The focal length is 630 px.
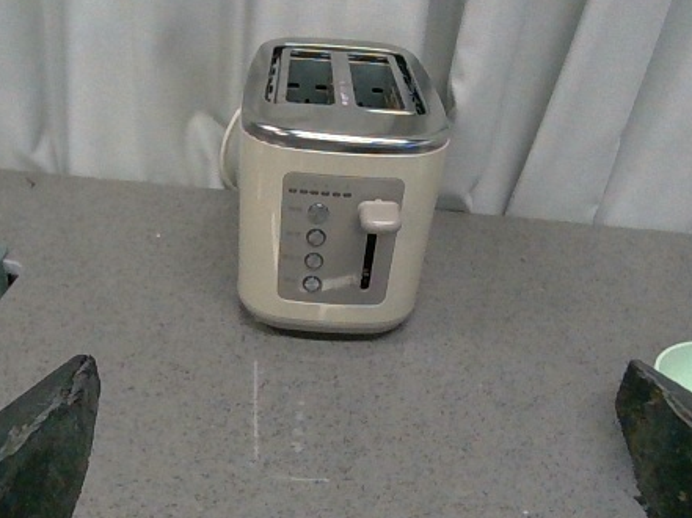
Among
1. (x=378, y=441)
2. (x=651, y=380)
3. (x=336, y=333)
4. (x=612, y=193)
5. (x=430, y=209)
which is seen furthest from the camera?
(x=612, y=193)

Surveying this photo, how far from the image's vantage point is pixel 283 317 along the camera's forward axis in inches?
19.51

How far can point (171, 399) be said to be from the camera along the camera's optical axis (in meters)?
0.443

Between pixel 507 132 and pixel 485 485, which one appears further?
pixel 507 132

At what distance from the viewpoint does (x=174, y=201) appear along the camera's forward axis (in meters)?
0.705

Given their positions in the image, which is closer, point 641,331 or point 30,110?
point 641,331

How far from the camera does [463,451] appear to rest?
1.432ft

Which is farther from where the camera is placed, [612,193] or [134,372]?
[612,193]

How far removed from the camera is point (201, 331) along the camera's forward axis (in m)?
0.512

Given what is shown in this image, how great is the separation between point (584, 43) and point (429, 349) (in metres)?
0.330

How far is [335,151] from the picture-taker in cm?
41.6

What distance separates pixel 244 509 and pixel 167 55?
47.2 centimetres

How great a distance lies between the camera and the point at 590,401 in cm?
49.4

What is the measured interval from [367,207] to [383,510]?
7.65 inches

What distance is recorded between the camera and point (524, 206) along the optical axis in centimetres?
73.4

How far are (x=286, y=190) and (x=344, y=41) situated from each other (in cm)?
25.0

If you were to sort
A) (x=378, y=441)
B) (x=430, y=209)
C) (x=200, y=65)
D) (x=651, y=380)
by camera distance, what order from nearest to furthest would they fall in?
(x=651, y=380) < (x=378, y=441) < (x=430, y=209) < (x=200, y=65)

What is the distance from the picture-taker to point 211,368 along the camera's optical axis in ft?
1.563

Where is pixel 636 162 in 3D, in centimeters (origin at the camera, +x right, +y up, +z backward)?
(31.2, 10.4, -70.2)

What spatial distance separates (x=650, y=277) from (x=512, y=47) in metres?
0.274

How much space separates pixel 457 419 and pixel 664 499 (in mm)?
381

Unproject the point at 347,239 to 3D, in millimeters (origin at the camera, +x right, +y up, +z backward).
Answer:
(0, 14, -454)

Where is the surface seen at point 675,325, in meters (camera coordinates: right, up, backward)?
(0.301, -0.061, -0.597)
